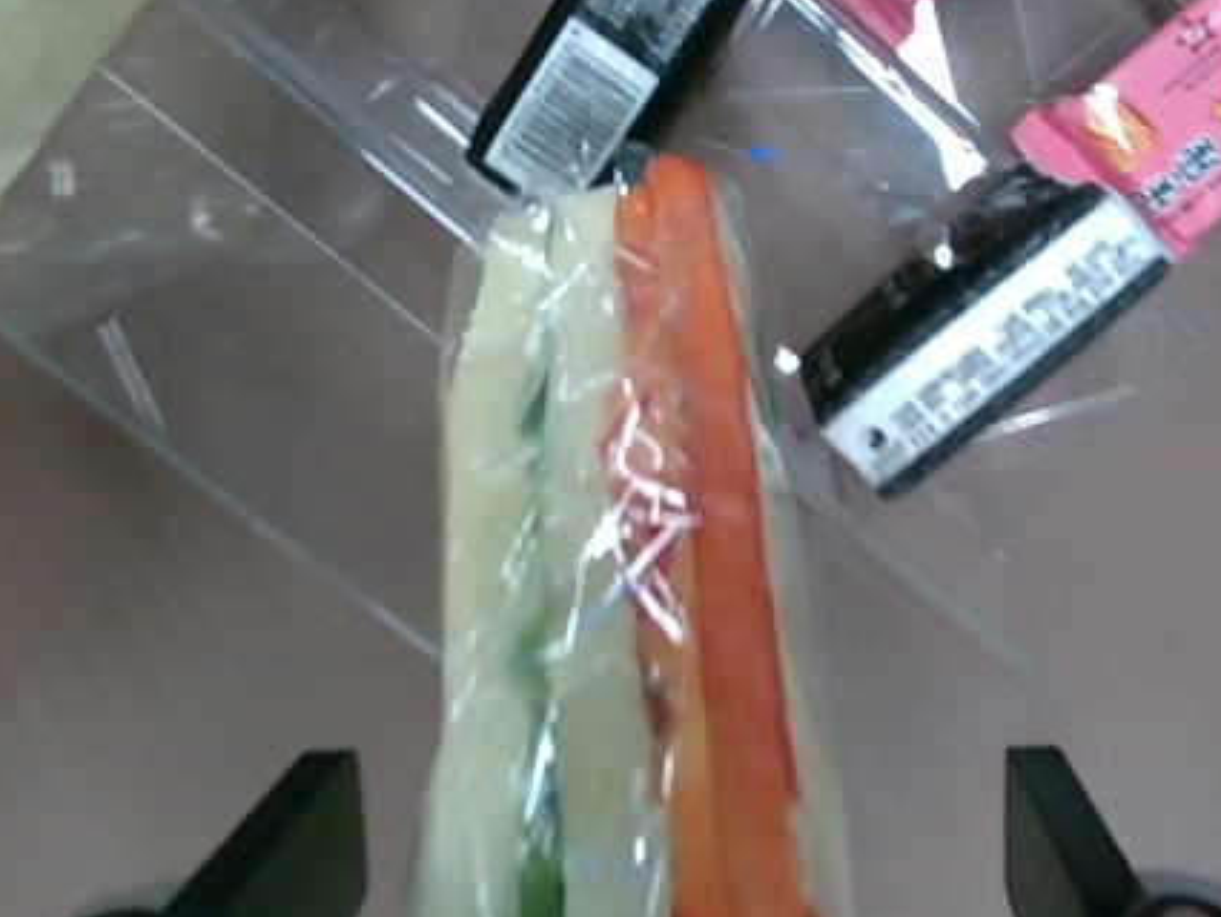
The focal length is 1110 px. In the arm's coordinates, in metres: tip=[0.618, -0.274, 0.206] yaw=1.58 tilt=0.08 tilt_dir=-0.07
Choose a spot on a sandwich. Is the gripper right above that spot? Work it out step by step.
Sandwich: at (623, 669)
Where the gripper would land: (694, 758)
Gap right in the picture ≈ -0.009 m
Gap up in the picture ≈ 0.016 m
Picture right, in the arm's axes = (cos(yaw), sin(yaw)) = (cos(1.58), sin(1.58)) = (-0.009, 1.000)
Picture up, in the arm's axes = (-sin(yaw), cos(yaw)) = (-1.000, -0.009)
Move = gap right × picture right + gap up × picture up = -0.009 × (-0.009, 1.000) + 0.016 × (-1.000, -0.009) = (-0.016, -0.009) m
New position = tip + move = (0.618, -0.274) + (-0.016, -0.009) = (0.602, -0.283) m
Length of the move = √((-0.016)² + (-0.009)²) = 0.018 m
Lined up (within 0.02 m)? 0.018 < 0.02, so yes
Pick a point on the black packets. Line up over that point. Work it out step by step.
Black packets: at (631, 10)
Where the gripper would land: (694, 758)
Gap right in the picture ≈ -0.014 m
Gap up in the picture ≈ 0.109 m
Picture right, in the arm's axes = (cos(yaw), sin(yaw)) = (cos(1.58), sin(1.58)) = (-0.009, 1.000)
Picture up, in the arm's axes = (-sin(yaw), cos(yaw)) = (-1.000, -0.009)
Move = gap right × picture right + gap up × picture up = -0.014 × (-0.009, 1.000) + 0.109 × (-1.000, -0.009) = (-0.109, -0.015) m
New position = tip + move = (0.618, -0.274) + (-0.109, -0.015) = (0.509, -0.289) m
Length of the move = √((-0.109)² + (-0.015)²) = 0.110 m
Lined up before moving (within 0.02 m)? 0.110 ≥ 0.02, so no
